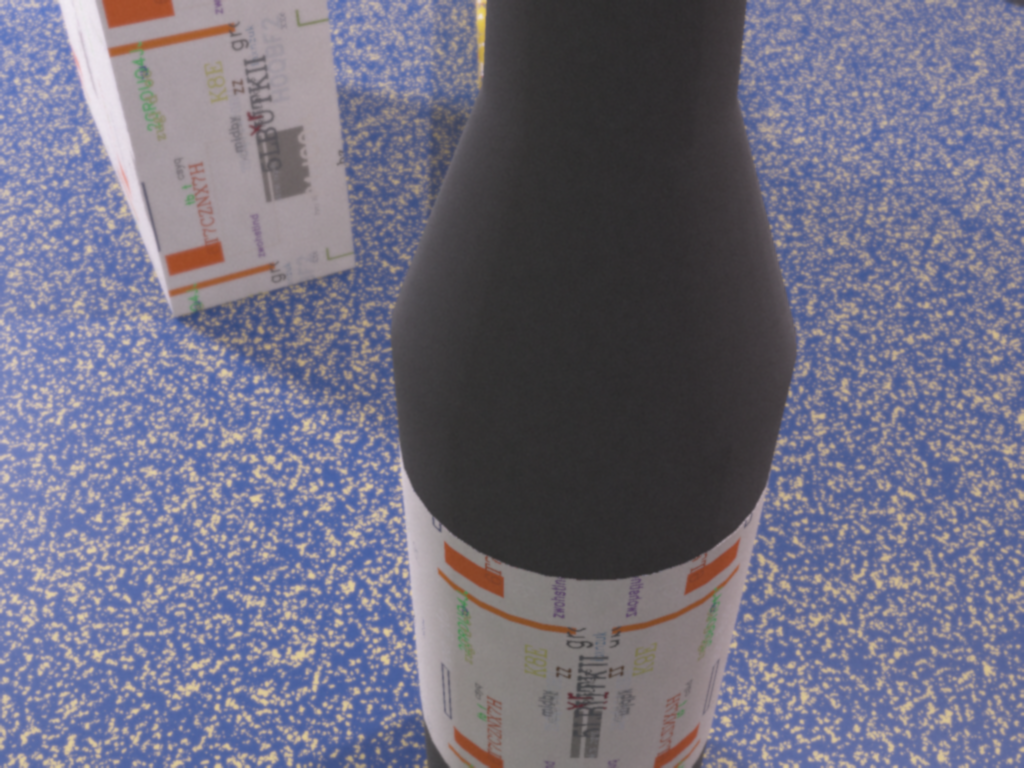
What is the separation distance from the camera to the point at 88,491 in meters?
0.336

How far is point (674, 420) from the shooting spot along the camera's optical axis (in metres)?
0.156

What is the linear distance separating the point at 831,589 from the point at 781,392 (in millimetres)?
161

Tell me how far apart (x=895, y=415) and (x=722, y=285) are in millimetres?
226

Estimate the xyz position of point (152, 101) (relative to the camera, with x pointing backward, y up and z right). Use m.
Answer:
(-0.337, 0.079, -0.100)

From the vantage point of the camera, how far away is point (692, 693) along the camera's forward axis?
0.682ft

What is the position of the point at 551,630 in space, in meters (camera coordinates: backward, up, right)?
(-0.183, -0.037, 0.006)

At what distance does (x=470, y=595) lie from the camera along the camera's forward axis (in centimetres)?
18.6

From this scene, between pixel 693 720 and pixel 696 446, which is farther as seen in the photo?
pixel 693 720

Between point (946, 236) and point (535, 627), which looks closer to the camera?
point (535, 627)

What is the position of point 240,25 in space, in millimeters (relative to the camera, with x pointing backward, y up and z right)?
(-334, 99, -75)

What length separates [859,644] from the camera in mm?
301

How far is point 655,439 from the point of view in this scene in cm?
15.6

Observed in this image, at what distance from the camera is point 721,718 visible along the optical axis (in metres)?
0.286

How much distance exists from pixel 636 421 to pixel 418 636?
84mm

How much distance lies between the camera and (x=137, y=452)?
0.346 metres

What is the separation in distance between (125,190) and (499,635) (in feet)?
0.958

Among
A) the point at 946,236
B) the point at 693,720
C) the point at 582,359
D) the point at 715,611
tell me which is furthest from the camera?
the point at 946,236

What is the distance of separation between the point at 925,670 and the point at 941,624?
0.015 metres

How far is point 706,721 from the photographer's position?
22.6 centimetres

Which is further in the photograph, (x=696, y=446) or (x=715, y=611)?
(x=715, y=611)

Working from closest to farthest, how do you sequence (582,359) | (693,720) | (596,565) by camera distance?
(582,359)
(596,565)
(693,720)

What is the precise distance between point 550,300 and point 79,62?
36.3 cm
